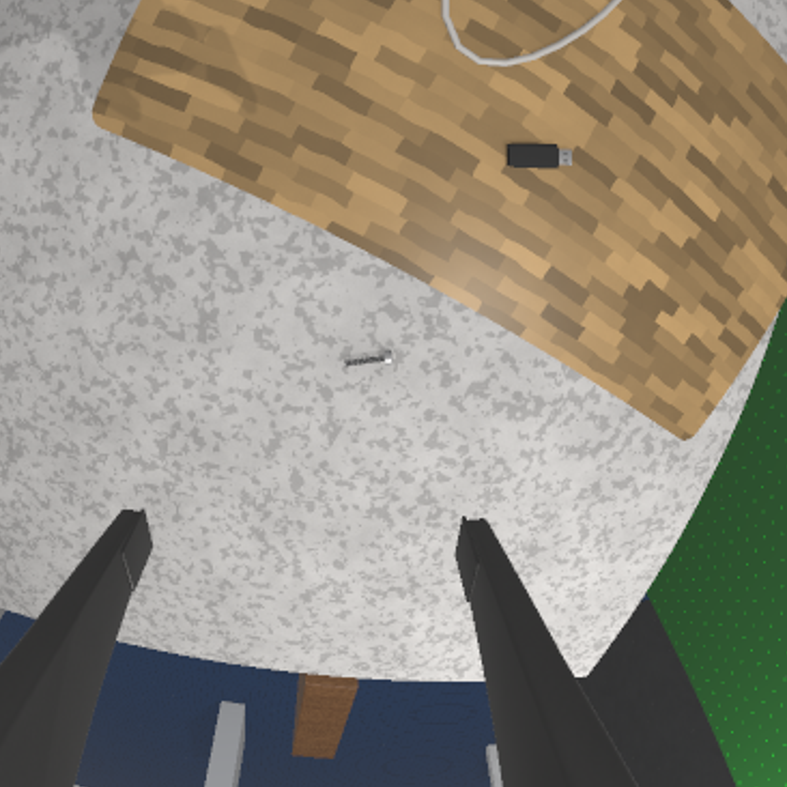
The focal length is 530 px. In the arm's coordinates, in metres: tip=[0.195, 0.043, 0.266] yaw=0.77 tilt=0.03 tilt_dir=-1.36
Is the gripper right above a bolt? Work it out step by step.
Bolt: at (370, 360)
Spot straight below the gripper: (334, 254)
Error right in the image ≈ 0.031 m
Error up in the image ≈ -0.083 m
Image right, in the arm's axes = (cos(yaw), sin(yaw)) = (cos(0.77), sin(0.77)) = (0.718, 0.696)
Image up, in the arm's axes = (-sin(yaw), cos(yaw)) = (-0.696, 0.718)
Move = error right × image right + error up × image up = 0.031 × (0.718, 0.696) + (-0.083) × (-0.696, 0.718) = (0.080, -0.038) m
Target = tip + move = (0.195, 0.043) + (0.080, -0.038) = (0.275, 0.005) m
Length of the move = √(0.080² + (-0.038)²) = 0.089 m
Lined up (within 0.02 m)? 0.089 ≥ 0.02, so no
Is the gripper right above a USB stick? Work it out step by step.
USB stick: at (536, 155)
Spot straight below the gripper: (334, 254)
Error right in the image ≈ 0.148 m
Error up in the image ≈ 0.085 m
Image right, in the arm's axes = (cos(yaw), sin(yaw)) = (cos(0.77), sin(0.77)) = (0.718, 0.696)
Image up, in the arm's axes = (-sin(yaw), cos(yaw)) = (-0.696, 0.718)
Move = error right × image right + error up × image up = 0.148 × (0.718, 0.696) + 0.085 × (-0.696, 0.718) = (0.047, 0.164) m
Target = tip + move = (0.195, 0.043) + (0.047, 0.164) = (0.242, 0.207) m
Length of the move = √(0.047² + 0.164²) = 0.171 m
Lined up (within 0.02 m)? 0.171 ≥ 0.02, so no
